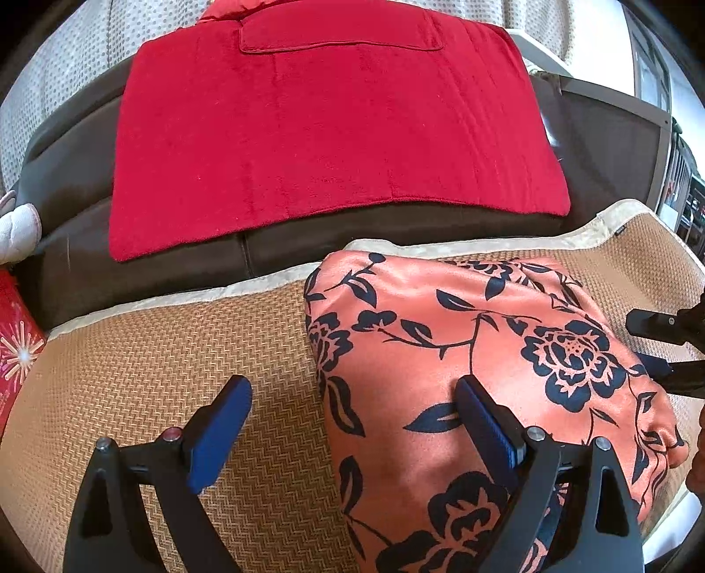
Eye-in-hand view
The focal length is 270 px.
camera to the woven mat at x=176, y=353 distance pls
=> Its depth is about 22.0 centimeters.
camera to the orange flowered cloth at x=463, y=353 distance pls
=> Its depth is about 12.3 centimeters.
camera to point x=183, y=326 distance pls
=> Its depth is about 24.7 centimeters.
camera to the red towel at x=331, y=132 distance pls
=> Its depth is about 32.3 centimeters.
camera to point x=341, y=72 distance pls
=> Its depth is about 30.7 centimeters.
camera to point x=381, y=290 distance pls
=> Its depth is about 17.7 centimeters.
